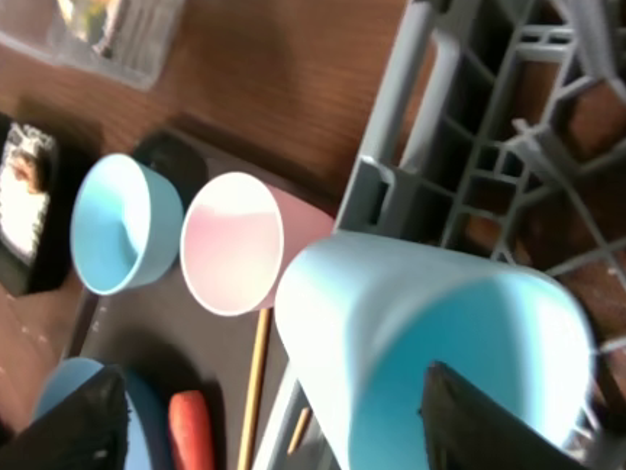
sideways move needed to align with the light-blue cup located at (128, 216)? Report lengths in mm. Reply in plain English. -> To line the gripper up with the light-blue cup located at (128, 216), it needs to move 147 mm to the left.
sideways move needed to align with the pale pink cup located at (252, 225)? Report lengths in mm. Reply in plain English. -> To line the gripper up with the pale pink cup located at (252, 225), it needs to move 18 mm to the left.
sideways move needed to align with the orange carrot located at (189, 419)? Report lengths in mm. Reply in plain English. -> To line the gripper up with the orange carrot located at (189, 419), it needs to move 68 mm to the left.
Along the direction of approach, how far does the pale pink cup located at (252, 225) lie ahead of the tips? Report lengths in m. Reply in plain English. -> The along-axis distance from the fingertips to the pale pink cup located at (252, 225) works out to 0.195 m.
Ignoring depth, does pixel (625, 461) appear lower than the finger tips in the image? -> Yes.
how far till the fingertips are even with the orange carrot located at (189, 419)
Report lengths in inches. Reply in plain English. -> Only counting the approach direction, the orange carrot located at (189, 419) is forward of the fingertip plane by 7.2 in.
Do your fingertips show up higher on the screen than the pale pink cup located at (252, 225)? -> No.
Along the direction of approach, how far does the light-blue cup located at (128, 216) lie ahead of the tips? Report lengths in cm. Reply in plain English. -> The approach-axis offset between the TCP and the light-blue cup located at (128, 216) is 34.2 cm.
